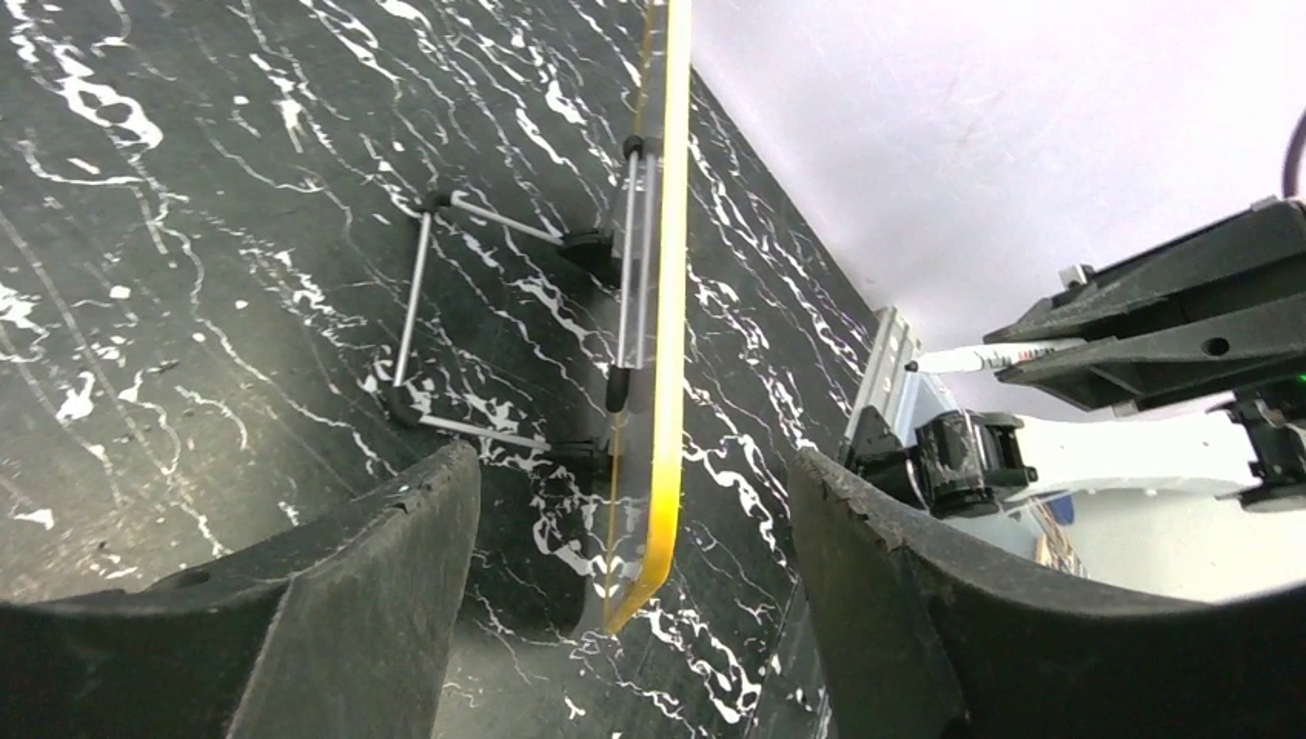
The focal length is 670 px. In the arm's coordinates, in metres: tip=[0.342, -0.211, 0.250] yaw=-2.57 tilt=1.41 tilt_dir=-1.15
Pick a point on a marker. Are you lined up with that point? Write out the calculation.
Marker: at (991, 354)
Where the gripper would land if it went straight down: (299, 588)
Gap right in the picture ~ 0.178 m
Gap up in the picture ~ 0.081 m
Picture right, in the arm's axes = (cos(yaw), sin(yaw)) = (cos(-2.57), sin(-2.57)) = (-0.841, -0.541)
Picture up, in the arm's axes = (-sin(yaw), cos(yaw)) = (0.541, -0.841)
Move = gap right * picture right + gap up * picture up = 0.178 * (-0.841, -0.541) + 0.081 * (0.541, -0.841) = (-0.106, -0.164) m
New position = tip + move = (0.342, -0.211) + (-0.106, -0.164) = (0.236, -0.375) m
Distance to move = sqrt((-0.106)**2 + (-0.164)**2) = 0.195 m
Lined up (within 0.02 m)? 0.195 >= 0.02, so no
